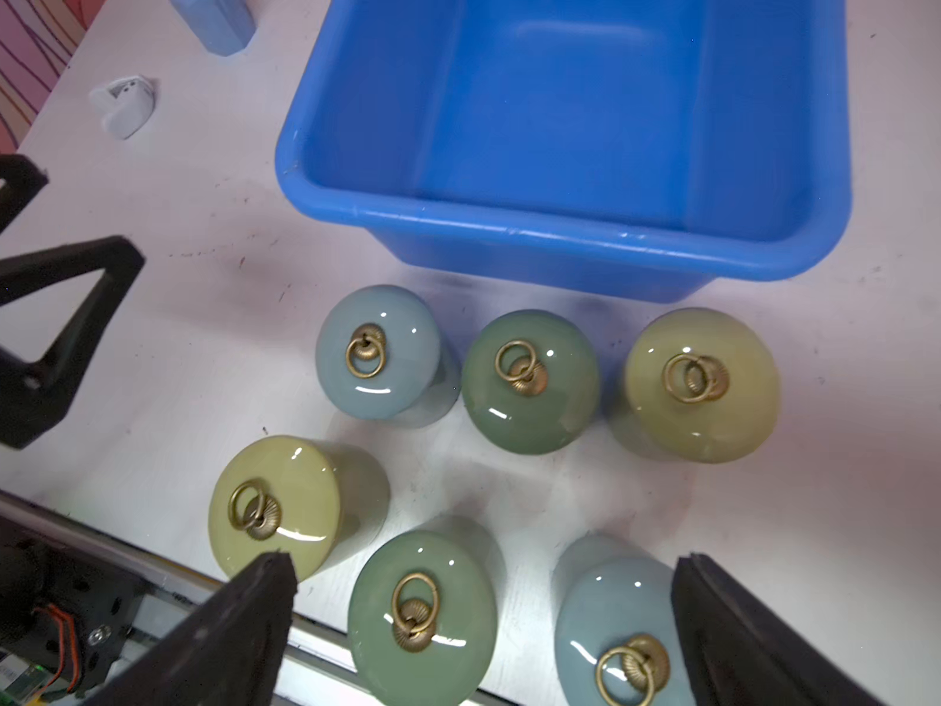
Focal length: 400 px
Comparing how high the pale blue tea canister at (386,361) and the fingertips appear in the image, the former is higher.
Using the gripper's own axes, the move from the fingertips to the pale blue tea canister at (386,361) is 2.5 in to the left, 0.8 in down and 5.7 in forward.
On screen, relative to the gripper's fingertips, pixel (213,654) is lower.
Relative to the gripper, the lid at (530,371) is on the right.
